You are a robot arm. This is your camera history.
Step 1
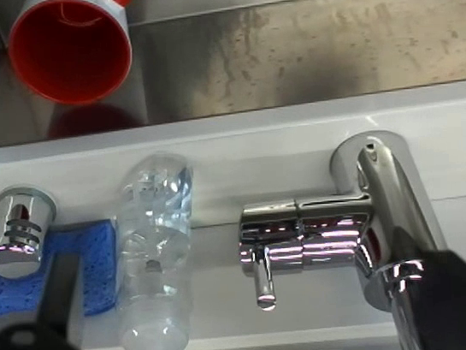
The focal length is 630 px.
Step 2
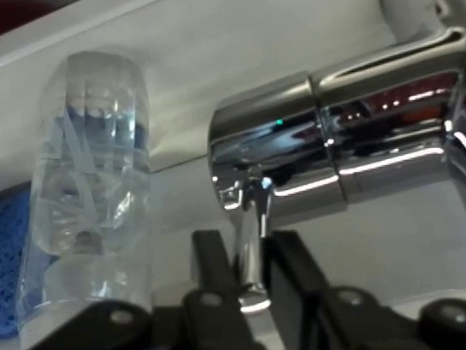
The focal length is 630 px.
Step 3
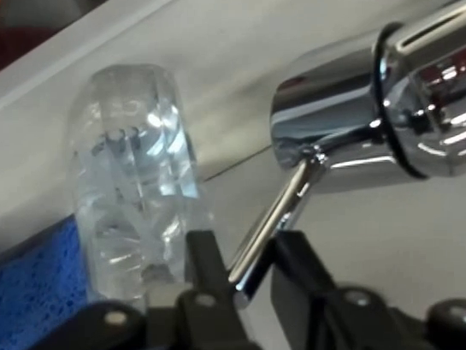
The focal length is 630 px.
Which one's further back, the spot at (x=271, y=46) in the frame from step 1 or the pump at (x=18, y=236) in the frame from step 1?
the spot at (x=271, y=46) in the frame from step 1

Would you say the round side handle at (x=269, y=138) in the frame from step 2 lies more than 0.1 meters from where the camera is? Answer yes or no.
yes

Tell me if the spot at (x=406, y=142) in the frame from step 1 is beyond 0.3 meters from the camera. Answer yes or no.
yes

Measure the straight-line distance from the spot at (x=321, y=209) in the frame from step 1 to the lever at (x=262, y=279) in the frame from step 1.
0.070 meters

